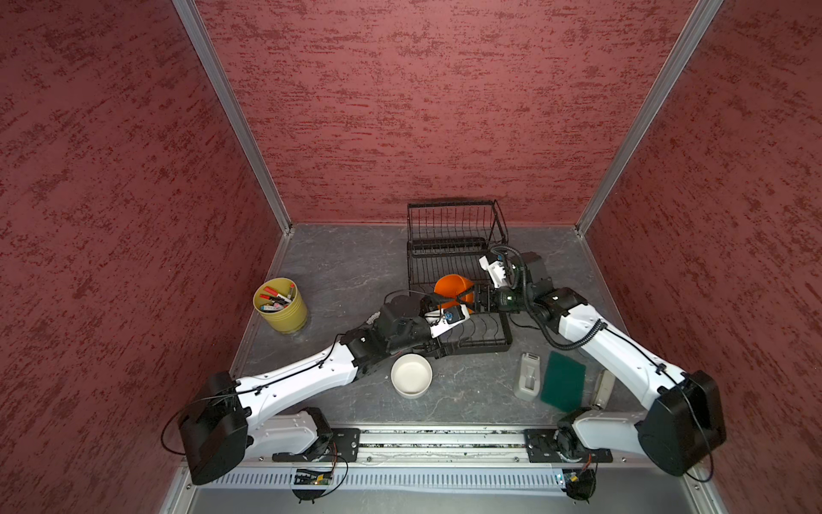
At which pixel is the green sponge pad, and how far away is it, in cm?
(563, 384), 85.2 cm
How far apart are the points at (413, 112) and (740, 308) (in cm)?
91.3
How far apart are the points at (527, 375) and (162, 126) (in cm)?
105.7
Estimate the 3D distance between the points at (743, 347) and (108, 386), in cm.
124.1
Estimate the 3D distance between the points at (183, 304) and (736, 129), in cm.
130.6
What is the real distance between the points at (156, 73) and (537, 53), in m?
0.88
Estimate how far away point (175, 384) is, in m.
0.71
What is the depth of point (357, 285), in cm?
105.7
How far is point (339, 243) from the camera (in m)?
1.18
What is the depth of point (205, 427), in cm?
43.4
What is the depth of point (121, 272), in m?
0.58
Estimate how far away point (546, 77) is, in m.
0.84
